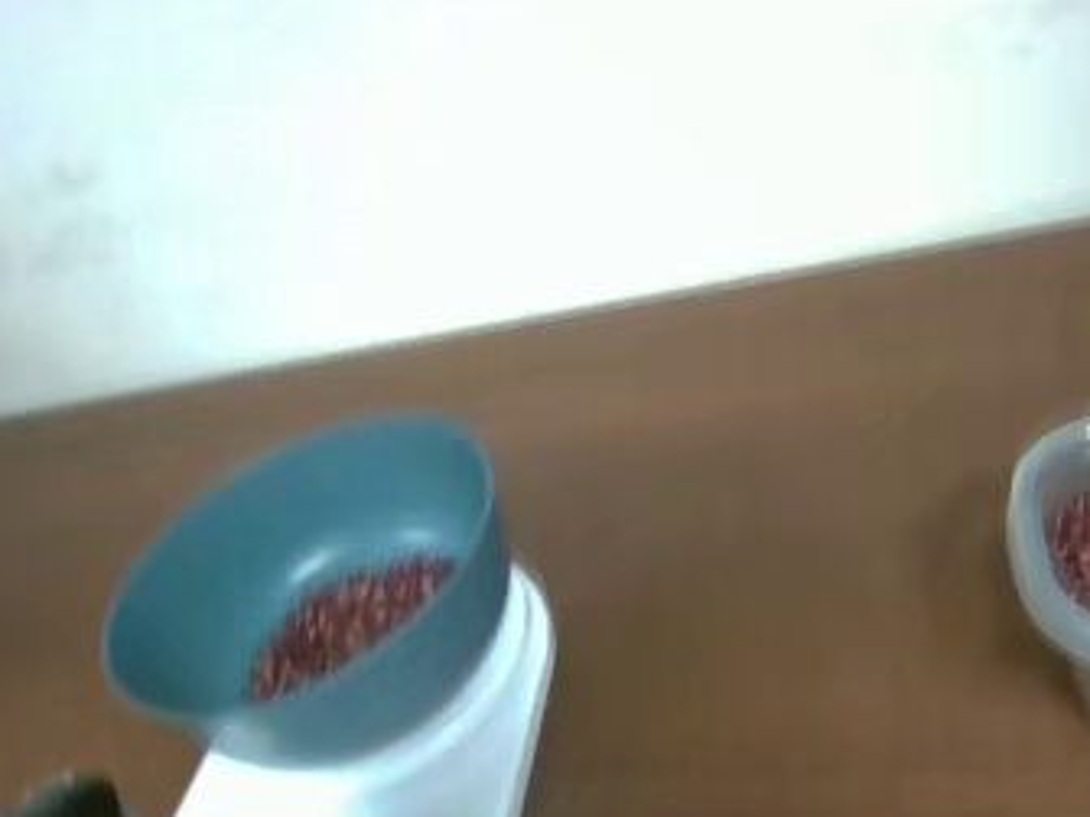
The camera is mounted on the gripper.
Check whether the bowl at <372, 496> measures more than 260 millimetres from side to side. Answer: no
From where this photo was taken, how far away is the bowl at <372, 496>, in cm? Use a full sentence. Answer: The depth of the bowl at <372, 496> is 50.2 centimetres.
